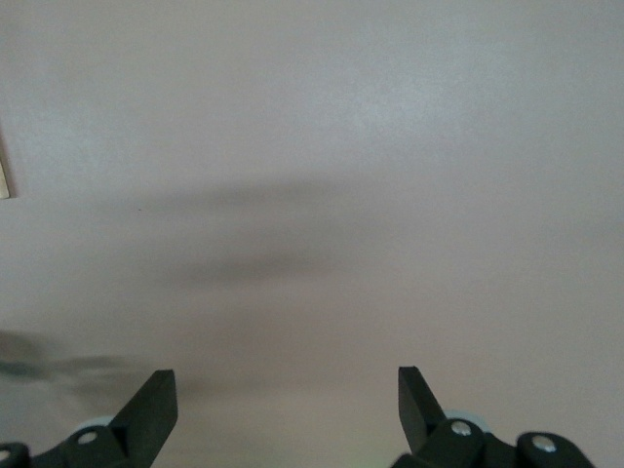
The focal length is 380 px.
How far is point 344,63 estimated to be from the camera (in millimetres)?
468

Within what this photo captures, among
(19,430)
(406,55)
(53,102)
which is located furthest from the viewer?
(19,430)

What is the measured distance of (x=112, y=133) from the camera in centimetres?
50.6

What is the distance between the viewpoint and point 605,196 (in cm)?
49.2

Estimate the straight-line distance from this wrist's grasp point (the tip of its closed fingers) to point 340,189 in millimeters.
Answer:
369

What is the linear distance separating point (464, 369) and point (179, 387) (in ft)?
1.470

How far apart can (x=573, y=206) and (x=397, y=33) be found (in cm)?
32.2

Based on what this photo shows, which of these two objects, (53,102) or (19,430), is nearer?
(53,102)

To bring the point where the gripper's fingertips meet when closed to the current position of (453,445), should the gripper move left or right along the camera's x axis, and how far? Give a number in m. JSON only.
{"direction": "right", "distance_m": 0.047}

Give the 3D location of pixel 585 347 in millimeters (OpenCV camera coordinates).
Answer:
(398, 165, 548)

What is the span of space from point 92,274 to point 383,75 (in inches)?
19.76

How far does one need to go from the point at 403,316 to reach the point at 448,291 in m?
0.074

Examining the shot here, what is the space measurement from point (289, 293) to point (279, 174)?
17.4 cm

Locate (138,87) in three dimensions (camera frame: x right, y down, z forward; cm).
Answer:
(-22.9, -19.4, 48.9)

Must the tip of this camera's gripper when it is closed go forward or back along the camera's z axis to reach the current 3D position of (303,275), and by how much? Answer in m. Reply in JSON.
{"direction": "forward", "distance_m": 0.380}

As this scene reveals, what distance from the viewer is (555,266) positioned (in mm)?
520

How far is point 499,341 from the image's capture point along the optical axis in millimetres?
554

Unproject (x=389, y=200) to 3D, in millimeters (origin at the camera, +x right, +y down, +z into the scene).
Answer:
(101, -47, 509)

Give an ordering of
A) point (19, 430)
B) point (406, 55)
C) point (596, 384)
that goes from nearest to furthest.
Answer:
1. point (406, 55)
2. point (596, 384)
3. point (19, 430)

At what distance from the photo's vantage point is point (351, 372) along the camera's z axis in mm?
581

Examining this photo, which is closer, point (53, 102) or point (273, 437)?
point (53, 102)

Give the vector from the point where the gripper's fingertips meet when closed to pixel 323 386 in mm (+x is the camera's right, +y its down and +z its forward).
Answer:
(24, 177, 426)

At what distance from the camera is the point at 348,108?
1.580 feet

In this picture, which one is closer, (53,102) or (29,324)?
(53,102)

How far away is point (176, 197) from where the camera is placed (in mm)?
525

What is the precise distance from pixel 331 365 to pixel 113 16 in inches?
22.10

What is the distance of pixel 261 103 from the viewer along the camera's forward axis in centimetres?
48.6
